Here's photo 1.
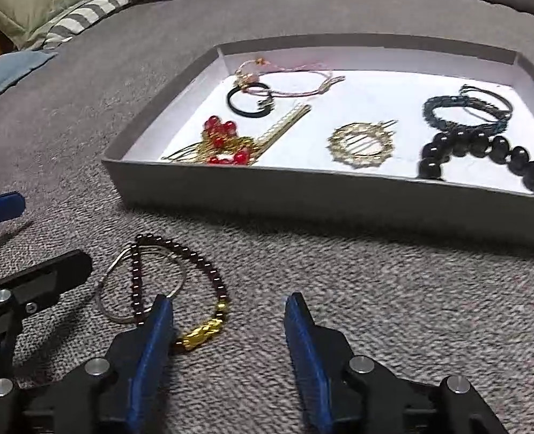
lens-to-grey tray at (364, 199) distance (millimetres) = 134
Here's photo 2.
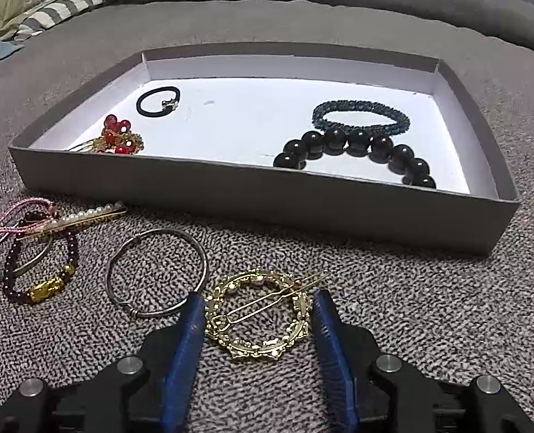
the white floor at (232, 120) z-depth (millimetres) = 235
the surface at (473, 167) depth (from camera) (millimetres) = 167
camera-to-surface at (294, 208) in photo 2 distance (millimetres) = 144
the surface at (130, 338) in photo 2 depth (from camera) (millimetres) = 114
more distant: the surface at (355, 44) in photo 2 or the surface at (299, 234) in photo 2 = surface at (355, 44) in photo 2
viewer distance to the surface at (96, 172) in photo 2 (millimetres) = 160
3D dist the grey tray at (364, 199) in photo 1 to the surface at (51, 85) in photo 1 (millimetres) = 550
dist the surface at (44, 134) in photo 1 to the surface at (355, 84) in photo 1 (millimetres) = 329
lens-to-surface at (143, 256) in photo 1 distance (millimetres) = 162
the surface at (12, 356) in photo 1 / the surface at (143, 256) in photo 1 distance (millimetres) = 90
